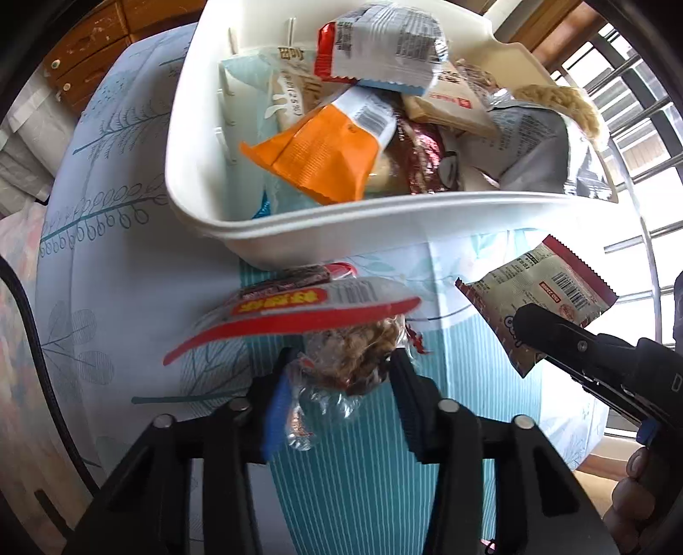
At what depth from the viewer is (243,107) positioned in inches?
5.53

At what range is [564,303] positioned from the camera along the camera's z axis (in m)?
0.089

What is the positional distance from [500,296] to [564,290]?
0.038 m

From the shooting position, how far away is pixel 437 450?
6.4 cm

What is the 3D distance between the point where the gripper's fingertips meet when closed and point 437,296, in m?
0.067

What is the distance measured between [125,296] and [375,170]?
0.164 meters

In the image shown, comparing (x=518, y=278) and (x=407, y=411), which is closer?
(x=407, y=411)

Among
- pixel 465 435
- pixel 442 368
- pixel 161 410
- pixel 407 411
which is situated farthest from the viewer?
pixel 442 368

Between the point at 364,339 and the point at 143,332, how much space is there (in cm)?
11.7

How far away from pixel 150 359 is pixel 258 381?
0.072 metres

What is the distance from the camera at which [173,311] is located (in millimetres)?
118

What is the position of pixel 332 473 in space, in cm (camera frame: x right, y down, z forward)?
(-0.4, 10.2, 12.0)

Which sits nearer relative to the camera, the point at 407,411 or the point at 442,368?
the point at 407,411

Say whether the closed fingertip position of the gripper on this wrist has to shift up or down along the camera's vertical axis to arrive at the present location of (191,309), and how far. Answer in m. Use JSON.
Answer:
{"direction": "up", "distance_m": 0.025}

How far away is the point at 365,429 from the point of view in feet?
0.419

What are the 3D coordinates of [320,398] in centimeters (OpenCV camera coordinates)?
(-0.9, 5.1, 11.5)

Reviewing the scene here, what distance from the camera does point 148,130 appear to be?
127 mm

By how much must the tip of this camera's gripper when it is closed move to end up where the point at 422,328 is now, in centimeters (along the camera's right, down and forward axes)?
(4.7, -1.3, 1.2)

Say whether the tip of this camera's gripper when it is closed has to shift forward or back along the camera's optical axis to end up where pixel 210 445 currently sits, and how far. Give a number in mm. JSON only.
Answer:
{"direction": "back", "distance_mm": 72}

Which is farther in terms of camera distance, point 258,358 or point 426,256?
point 426,256

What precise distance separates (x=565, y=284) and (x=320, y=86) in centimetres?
20.1

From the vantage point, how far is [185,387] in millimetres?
113

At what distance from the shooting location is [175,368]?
113 mm

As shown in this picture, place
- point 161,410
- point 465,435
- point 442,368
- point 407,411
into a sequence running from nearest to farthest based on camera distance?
point 465,435
point 407,411
point 161,410
point 442,368

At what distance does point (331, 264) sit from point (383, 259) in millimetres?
29

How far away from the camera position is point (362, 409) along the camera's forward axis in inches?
5.08

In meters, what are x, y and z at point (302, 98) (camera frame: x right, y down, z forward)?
(-0.026, -0.134, 0.148)
